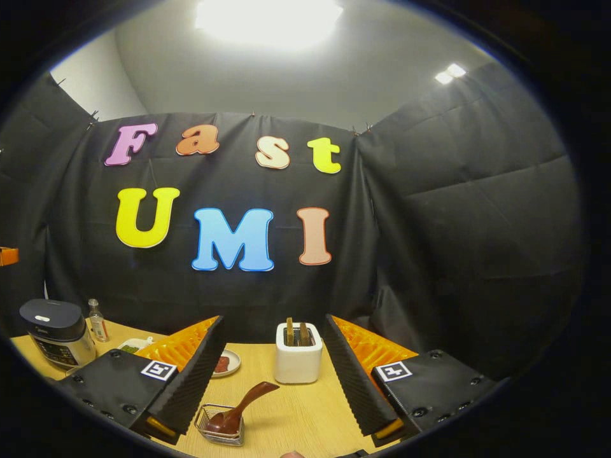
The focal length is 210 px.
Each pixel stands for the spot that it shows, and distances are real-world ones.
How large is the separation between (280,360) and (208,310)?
510 millimetres

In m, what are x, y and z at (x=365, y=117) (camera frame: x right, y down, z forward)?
(0.829, -1.606, 2.162)

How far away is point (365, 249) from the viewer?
3.374 feet

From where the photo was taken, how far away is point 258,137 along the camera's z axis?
3.424 ft

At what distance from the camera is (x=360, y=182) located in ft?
3.78

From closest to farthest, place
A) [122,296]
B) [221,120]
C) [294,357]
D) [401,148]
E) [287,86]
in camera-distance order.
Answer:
[294,357]
[122,296]
[401,148]
[221,120]
[287,86]

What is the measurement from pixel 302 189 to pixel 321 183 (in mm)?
128

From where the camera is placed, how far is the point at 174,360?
63 mm

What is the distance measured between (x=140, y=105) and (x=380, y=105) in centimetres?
340.7

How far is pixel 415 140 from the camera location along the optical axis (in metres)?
0.78

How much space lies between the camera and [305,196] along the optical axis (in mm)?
1049

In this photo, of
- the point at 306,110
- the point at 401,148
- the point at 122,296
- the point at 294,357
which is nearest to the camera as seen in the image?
the point at 294,357

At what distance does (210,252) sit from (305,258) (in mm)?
445

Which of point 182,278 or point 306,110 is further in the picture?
point 306,110

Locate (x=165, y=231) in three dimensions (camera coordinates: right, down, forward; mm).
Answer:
(-620, 12, 745)

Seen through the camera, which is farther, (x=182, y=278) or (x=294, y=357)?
(x=182, y=278)

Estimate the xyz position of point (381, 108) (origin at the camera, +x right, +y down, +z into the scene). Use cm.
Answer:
(106.2, -176.6, 206.1)

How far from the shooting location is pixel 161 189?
0.77 m

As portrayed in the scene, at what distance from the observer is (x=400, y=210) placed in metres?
0.90

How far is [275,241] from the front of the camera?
0.94 meters

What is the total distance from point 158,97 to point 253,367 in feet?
11.24

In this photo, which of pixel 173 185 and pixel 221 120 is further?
pixel 221 120

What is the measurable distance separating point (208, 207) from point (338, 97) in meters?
2.25
